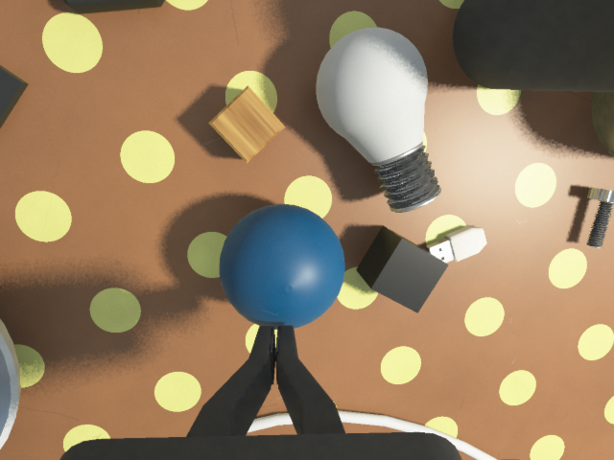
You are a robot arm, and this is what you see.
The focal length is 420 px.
Q: From the jaws, how far left or right is the block at (247, 124)?
A: 0.012 metres to the left
Q: Where is the cube at (400, 269) relative to my fingertips, in my own frame?
A: 0.058 metres to the right, then 0.016 metres up, then 0.034 metres forward
Q: Estimate the sideways and vertical offset of the bulb from the gripper's line of sight.
A: 0.042 metres to the right, then 0.090 metres up
Q: move needed by the fingertips to reach the ball, gripper frame
A: 0.003 metres to the right, then 0.033 metres up, then 0.002 metres forward
Q: How far left or right of the fingertips is the spot at (53, 222)?
A: 0.108 metres to the left
Q: How far left or right of the fingertips is the spot at (462, 12)?
A: 0.087 metres to the right
Q: my fingertips and the cup at (536, 44), less than 0.33 metres apart?
A: yes
Q: Work out how far left or right the bolt is from the claw.
A: 0.175 metres to the right
